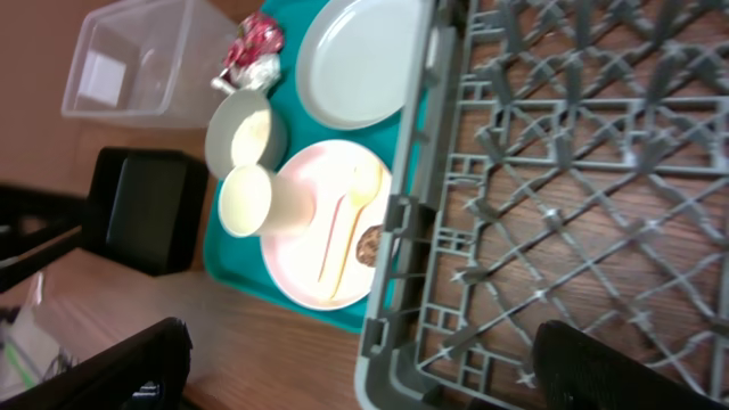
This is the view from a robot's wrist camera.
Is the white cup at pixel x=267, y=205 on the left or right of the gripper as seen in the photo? left
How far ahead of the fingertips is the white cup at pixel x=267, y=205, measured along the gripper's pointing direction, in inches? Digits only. 10.3
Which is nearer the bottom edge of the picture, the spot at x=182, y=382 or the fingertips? the spot at x=182, y=382
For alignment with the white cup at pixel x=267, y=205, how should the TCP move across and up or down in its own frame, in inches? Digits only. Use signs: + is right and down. [-3.8, 3.3]
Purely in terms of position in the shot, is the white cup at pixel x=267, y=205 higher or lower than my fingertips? higher
